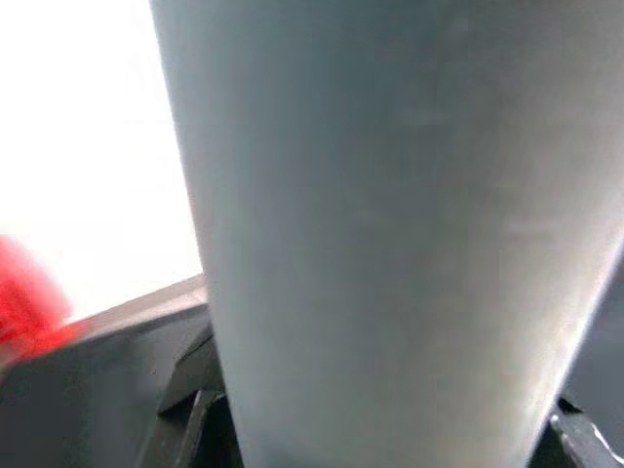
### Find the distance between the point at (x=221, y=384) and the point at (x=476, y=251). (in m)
0.047 meters

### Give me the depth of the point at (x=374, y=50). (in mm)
36 millimeters

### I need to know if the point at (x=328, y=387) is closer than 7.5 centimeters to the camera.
yes

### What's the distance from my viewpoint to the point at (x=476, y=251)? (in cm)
4.3 centimeters

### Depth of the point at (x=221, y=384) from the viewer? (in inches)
2.6 inches

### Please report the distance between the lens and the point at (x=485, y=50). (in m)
0.036 meters

